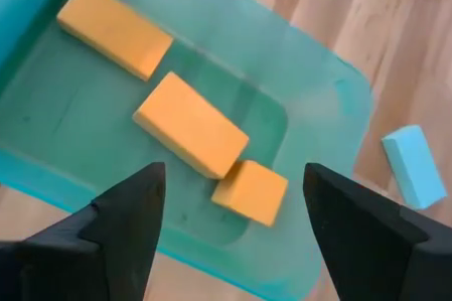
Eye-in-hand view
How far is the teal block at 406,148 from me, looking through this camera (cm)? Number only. 25.1
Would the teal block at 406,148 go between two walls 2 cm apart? No.
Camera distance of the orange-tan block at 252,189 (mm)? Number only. 188
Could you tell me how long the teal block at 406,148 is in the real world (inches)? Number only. 2.5
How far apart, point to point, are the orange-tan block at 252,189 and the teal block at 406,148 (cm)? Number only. 14.4
